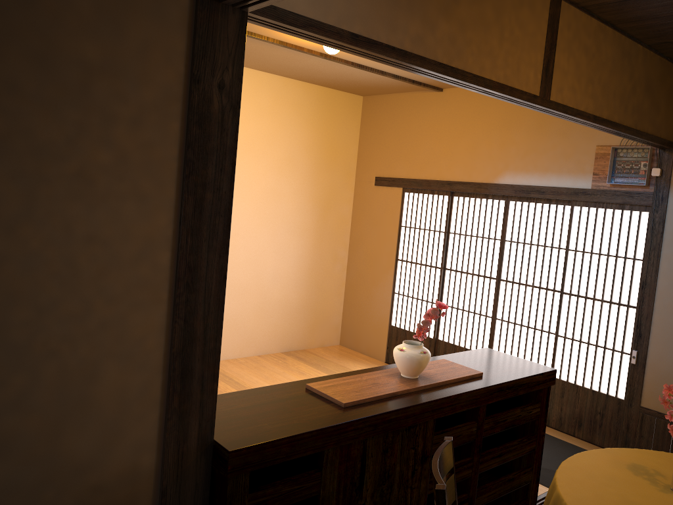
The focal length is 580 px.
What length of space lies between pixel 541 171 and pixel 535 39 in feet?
7.79

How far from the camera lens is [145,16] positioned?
173 centimetres

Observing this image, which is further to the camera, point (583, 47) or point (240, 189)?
point (240, 189)

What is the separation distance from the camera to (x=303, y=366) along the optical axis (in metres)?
6.22

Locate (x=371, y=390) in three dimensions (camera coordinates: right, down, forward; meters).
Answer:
(0.16, 0.71, 2.65)

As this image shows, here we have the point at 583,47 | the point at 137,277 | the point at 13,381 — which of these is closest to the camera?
the point at 13,381

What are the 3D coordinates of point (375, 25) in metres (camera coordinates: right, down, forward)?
(0.16, -0.84, 2.32)

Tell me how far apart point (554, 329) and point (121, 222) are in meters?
6.32

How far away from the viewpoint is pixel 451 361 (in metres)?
3.36

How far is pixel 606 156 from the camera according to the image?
4.80 meters

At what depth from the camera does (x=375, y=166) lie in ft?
22.5

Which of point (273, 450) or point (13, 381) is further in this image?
point (273, 450)

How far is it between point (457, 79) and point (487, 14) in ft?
1.27

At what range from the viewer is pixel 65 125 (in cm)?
163

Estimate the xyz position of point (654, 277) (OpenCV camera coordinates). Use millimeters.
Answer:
(2455, 326, 4501)

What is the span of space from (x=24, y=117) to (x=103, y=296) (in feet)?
1.81

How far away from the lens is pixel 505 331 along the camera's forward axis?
7.62 meters

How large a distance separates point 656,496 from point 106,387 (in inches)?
91.3

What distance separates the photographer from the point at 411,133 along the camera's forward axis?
6.44 meters

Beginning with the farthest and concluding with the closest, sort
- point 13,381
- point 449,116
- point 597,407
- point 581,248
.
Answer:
point 581,248 > point 449,116 > point 597,407 > point 13,381

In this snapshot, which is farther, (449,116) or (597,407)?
(449,116)

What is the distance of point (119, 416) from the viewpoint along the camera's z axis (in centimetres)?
183

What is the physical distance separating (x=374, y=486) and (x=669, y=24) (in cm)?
309
